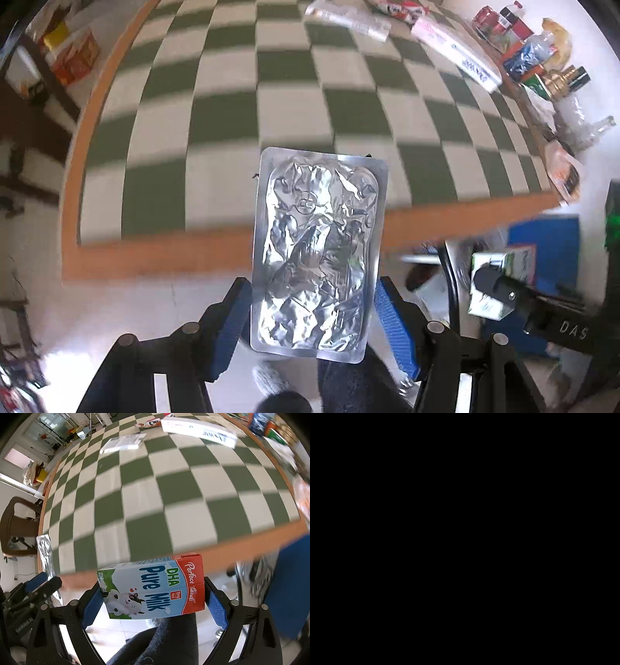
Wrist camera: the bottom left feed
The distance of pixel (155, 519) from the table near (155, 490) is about 0.060 m.
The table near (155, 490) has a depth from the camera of 0.213 m.
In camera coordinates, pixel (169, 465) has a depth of 0.215 m.
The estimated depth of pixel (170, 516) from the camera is 0.200 m.
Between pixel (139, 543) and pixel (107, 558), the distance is 0.071 m.
